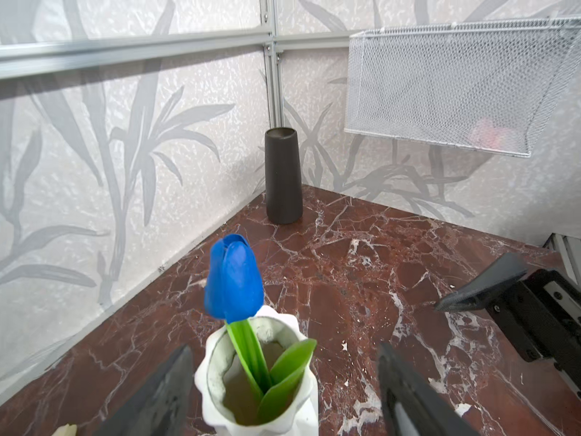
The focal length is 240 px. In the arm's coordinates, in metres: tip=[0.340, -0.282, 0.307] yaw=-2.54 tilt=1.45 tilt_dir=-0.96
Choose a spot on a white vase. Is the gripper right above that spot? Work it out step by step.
White vase: pixel (276, 327)
Where the gripper would land: (291, 419)
Gap right in the image ≈ -0.009 m
Gap up in the image ≈ 0.054 m
Image right, in the arm's axes = (cos(yaw), sin(yaw)) = (cos(-2.54), sin(-2.54)) = (-0.824, -0.566)
Image up, in the arm's axes = (-sin(yaw), cos(yaw)) = (0.566, -0.824)
Move = gap right · image right + gap up · image up = -0.009 · (-0.824, -0.566) + 0.054 · (0.566, -0.824) = (0.038, -0.039) m
New position = tip + move = (0.340, -0.282) + (0.038, -0.039) = (0.378, -0.321) m
Length of the move = √(0.038² + (-0.039)²) = 0.054 m
Lined up (within 0.02 m)? 0.054 ≥ 0.02, so no
